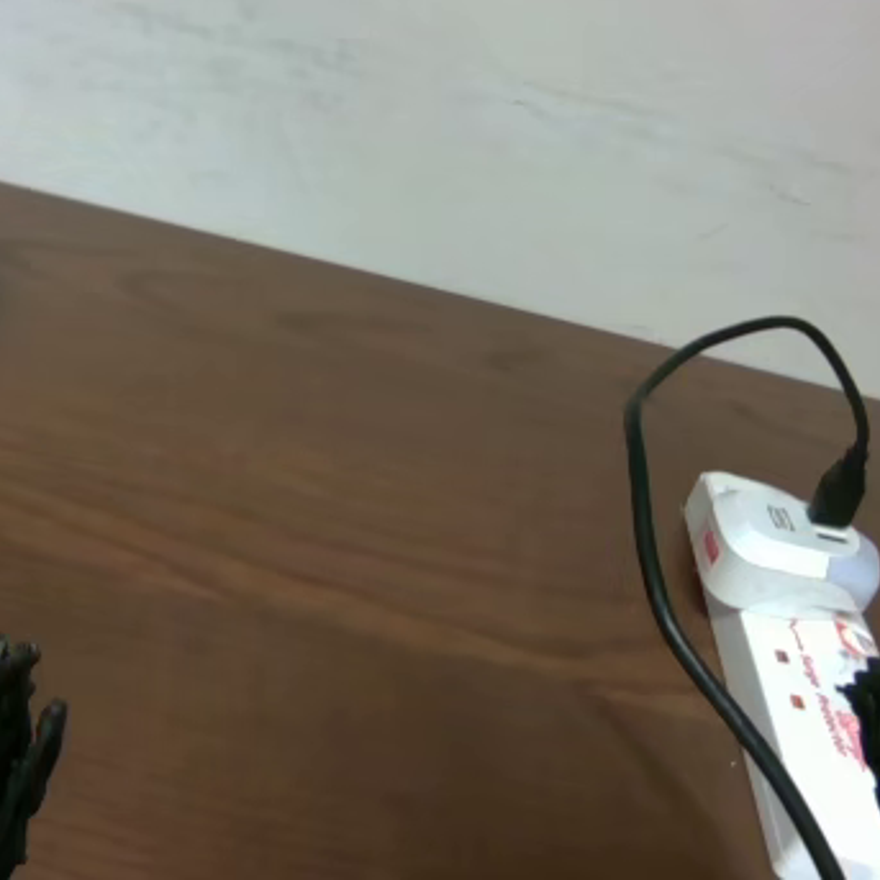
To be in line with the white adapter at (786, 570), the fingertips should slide 5.4 inches right.
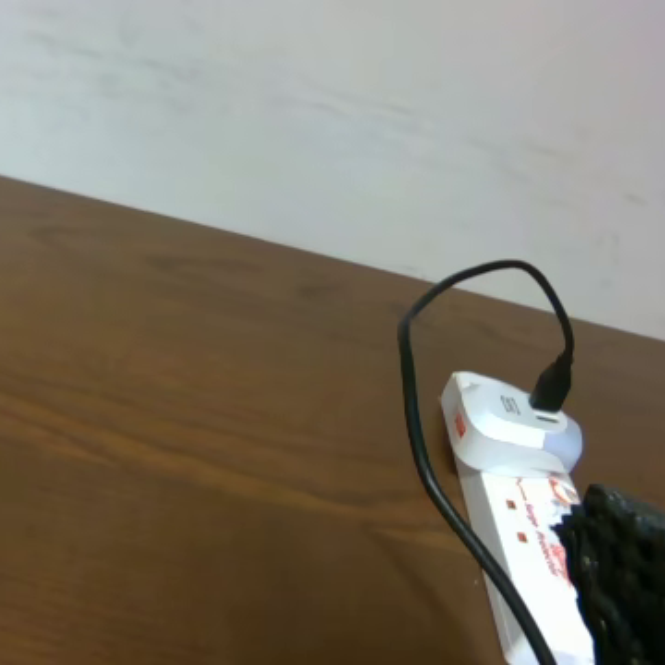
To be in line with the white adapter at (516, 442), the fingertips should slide 5.5 inches right.
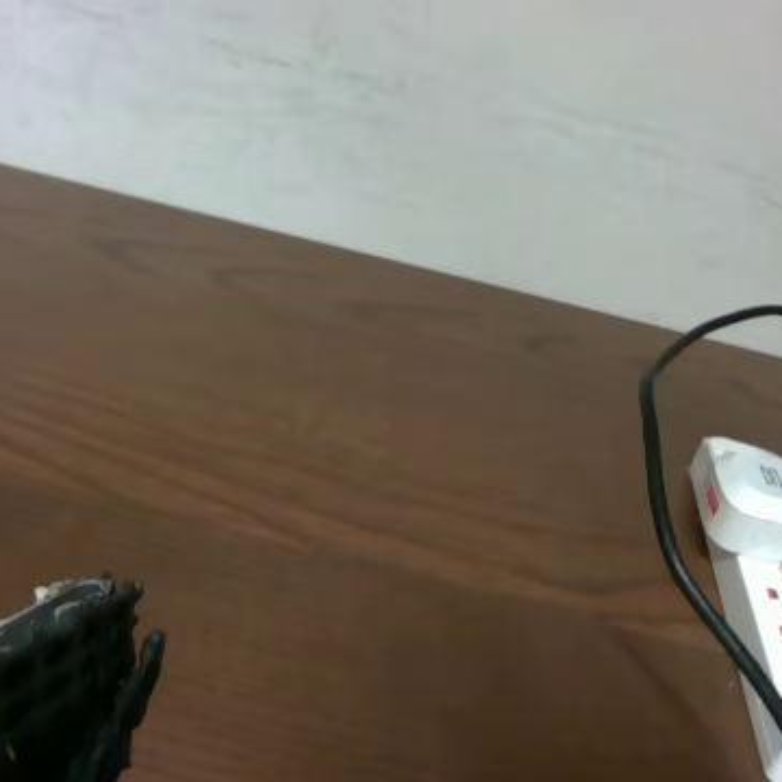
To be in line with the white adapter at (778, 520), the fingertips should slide 5.5 inches right.
